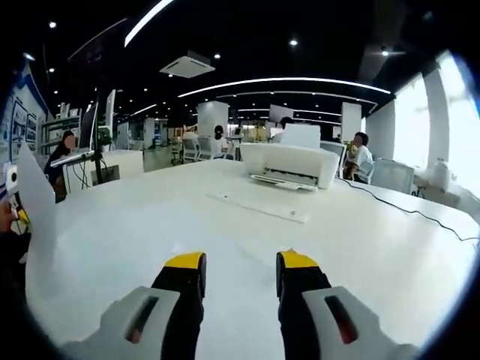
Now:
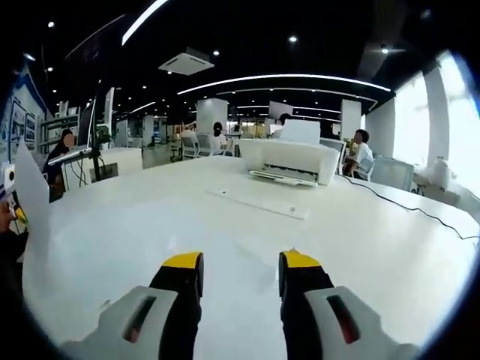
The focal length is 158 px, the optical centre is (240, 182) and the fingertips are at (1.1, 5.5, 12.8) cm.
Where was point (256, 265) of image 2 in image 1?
[257, 267]
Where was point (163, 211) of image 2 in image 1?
[165, 214]
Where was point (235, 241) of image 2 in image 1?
[238, 244]
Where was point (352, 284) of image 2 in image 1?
[350, 285]
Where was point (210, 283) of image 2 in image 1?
[212, 284]
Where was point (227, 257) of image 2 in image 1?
[229, 259]
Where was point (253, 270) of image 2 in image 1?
[254, 272]
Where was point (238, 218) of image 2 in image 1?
[239, 222]
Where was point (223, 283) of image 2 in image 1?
[224, 284]
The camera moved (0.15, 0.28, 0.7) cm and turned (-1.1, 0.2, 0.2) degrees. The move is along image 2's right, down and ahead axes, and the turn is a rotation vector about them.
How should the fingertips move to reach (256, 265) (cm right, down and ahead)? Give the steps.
Match in image 1: (257, 267)
Lens distortion: too large to triangulate
Estimated depth ≈ 19.2 cm
Right of the camera ≈ 2.2 cm
Down from the camera ≈ 11.3 cm
Offset = (right, down, depth) - fingertips = (2.2, 11.3, 19.2) - (1.1, 5.5, 12.8) = (1.1, 5.8, 6.4) cm
Between the fingers? no
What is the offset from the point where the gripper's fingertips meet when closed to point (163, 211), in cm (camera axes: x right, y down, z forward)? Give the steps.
Match in image 1: (165, 214)
Lens distortion: small
Corrected for the turn = (165, 214) rotated by (1.1, -0.2, -0.2) degrees = (165, 211)
Parallax in x = 165 - 163 = 2 px, too small to triangulate
Estimated depth ≈ 31.9 cm
Right of the camera ≈ -17.3 cm
Down from the camera ≈ 6.4 cm
Offset = (right, down, depth) - fingertips = (-17.3, 6.4, 31.9) - (1.1, 5.5, 12.8) = (-18.4, 0.9, 19.1) cm
Between the fingers? no
